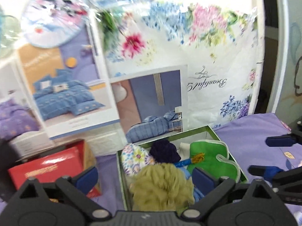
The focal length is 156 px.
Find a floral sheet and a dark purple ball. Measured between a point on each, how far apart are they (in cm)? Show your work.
Floral sheet: at (205, 54), depth ≈ 33.9 cm
Dark purple ball: at (164, 152), depth ≈ 39.7 cm
Gap in the image plane ≈ 26.9 cm
Depth gap = 39.7 - 33.9 = 5.8 cm
Straight-line distance = √(gap in the image plane² + depth gap²) = √(26.9² + 5.8²) = 27.5 cm
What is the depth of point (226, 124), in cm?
49.7
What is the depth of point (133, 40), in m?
0.296
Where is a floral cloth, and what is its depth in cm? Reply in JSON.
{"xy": [135, 158], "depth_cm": 38.3}
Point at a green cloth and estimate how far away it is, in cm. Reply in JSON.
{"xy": [213, 160], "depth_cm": 38.2}
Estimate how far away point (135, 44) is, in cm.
30.1
